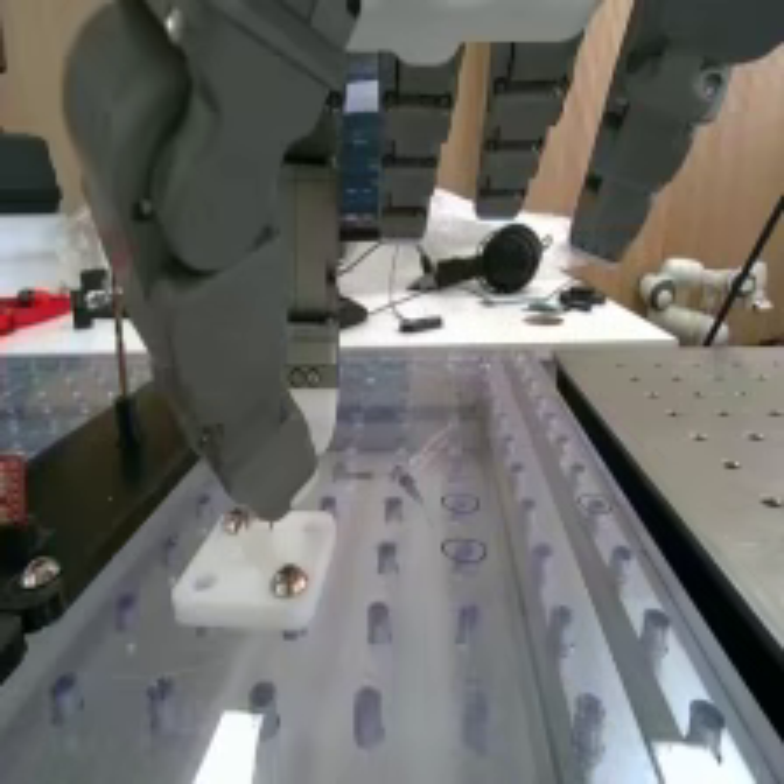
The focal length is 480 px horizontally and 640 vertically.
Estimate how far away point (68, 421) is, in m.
0.261
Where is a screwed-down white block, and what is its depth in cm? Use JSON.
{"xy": [225, 600], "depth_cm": 12.7}
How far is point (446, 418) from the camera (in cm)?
24.6
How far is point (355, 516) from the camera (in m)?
0.173
